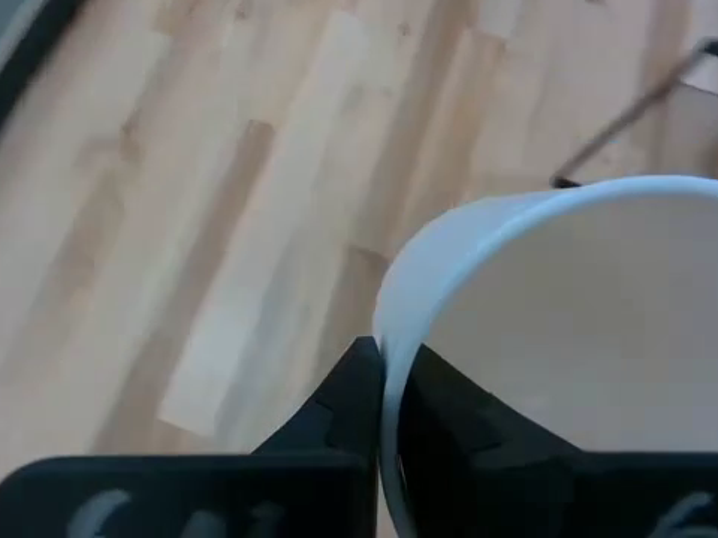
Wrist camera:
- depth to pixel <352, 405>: 0.071 m.
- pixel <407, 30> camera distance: 0.489 m.
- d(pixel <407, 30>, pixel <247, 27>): 0.159 m.
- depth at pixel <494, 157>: 0.458 m.
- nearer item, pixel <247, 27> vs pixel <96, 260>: Pixel <96, 260>.
